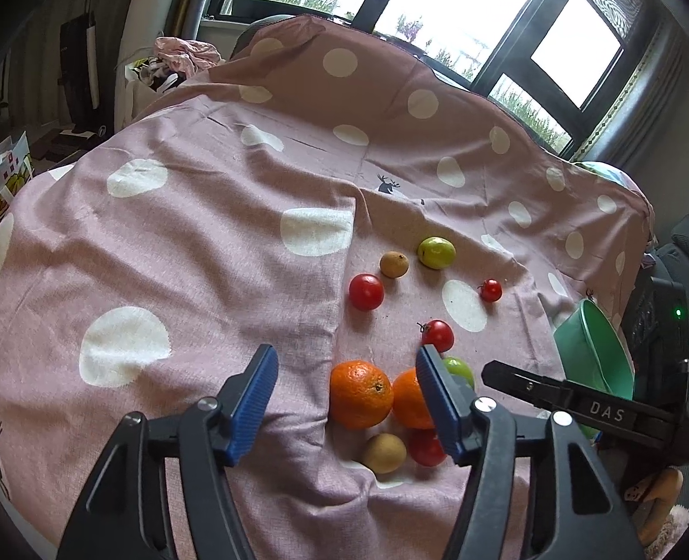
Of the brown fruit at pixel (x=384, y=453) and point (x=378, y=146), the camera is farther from point (x=378, y=146).
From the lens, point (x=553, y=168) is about 52.3 cm away.
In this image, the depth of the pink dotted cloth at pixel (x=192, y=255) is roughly 19.0 cm.
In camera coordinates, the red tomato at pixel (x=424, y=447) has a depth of 15.0 cm.
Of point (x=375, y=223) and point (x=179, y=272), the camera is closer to point (x=179, y=272).
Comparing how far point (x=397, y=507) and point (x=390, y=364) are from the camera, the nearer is point (x=397, y=507).
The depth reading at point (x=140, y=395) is 11.1 cm.
